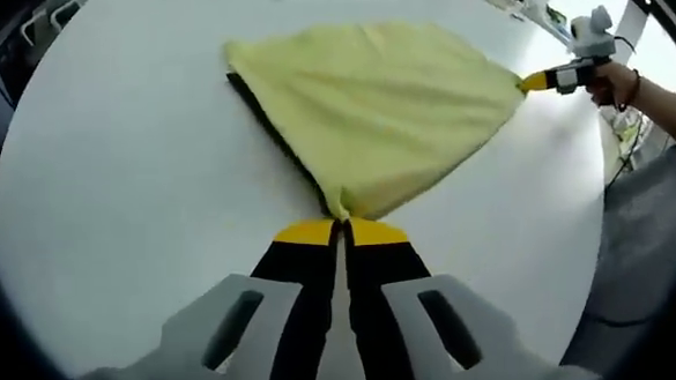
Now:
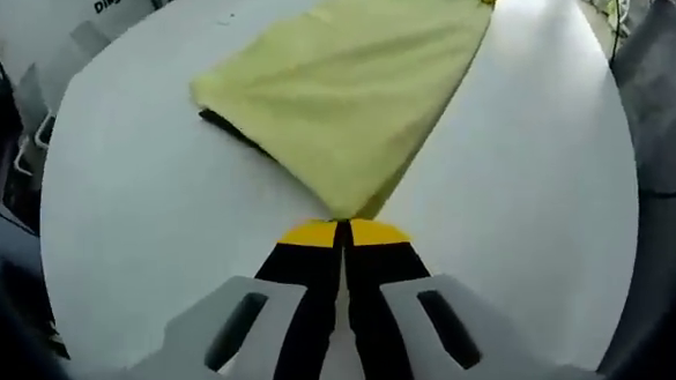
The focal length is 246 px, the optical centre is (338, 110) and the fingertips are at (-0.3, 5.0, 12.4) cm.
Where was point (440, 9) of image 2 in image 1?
[478, 78]
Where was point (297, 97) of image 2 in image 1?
[325, 104]
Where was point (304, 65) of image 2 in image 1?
[339, 77]
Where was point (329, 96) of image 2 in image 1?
[355, 118]
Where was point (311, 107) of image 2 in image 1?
[335, 121]
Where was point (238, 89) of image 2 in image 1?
[271, 71]
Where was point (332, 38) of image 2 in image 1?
[374, 63]
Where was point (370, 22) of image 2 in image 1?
[412, 63]
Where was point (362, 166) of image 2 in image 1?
[366, 189]
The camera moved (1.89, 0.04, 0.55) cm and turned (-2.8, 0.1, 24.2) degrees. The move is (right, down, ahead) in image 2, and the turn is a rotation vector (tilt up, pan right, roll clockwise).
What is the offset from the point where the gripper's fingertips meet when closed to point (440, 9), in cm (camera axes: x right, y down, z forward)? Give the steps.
In image 1: (478, 78)
Lens distortion: too large to triangulate
Depth ≈ 27.6 cm
Right of the camera ≈ 13.1 cm
Down from the camera ≈ -12.9 cm
Offset = (right, down, depth) - fingertips = (13.1, -12.9, 27.6) - (-0.3, 5.0, 12.4) = (13.4, -17.9, 15.2) cm
Between the fingers? no
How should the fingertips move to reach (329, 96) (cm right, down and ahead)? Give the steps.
In image 1: (355, 118)
Lens distortion: small
Without the rotation = (355, 118) rotated by (2.8, -0.1, -24.2) degrees = (354, 99)
Shift in x = 354 - 329 = 25 px
Pixels from centre = 354 - 338 = 16 px
Depth = (focal length * move right - pixels from centre * move ahead) / shift = (246 * 1.89 - 16 * 0.55) / 25 = (464.94 - 8.8) / 25 = 456.14 / 25 = 18.2 cm
Right of the camera = (x - centre x) * depth / focal length = (329 - 338) * 18.2 / 246 = -0.7 cm
Down from the camera = (y - centre y) * depth / focal length = (96 - 110) * 18.2 / 246 = -1.0 cm
Offset = (right, down, depth) - fingertips = (-0.7, -1.0, 18.2) - (-0.3, 5.0, 12.4) = (-0.4, -6.0, 5.8) cm
Between the fingers? no
